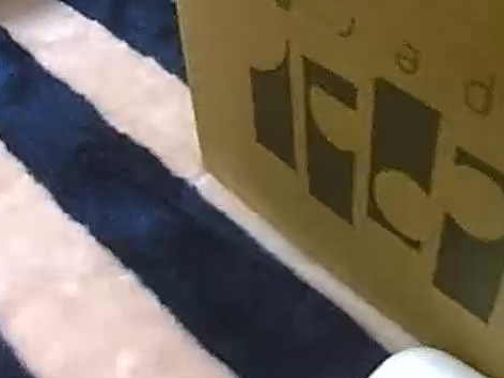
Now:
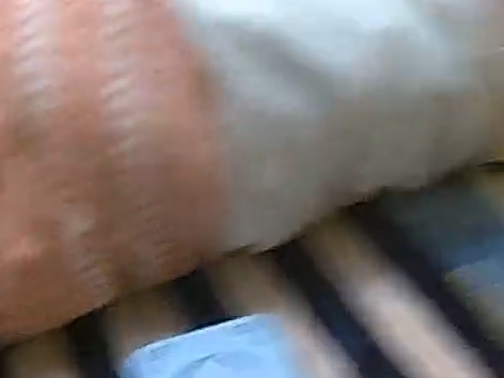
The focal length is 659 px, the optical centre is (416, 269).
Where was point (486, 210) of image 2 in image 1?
out of view
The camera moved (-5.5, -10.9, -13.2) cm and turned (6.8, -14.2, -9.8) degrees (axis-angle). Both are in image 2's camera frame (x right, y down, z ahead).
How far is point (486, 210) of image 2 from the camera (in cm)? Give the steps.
In image 1: out of view, so can't triangulate
Estimated depth ≈ 46.7 cm
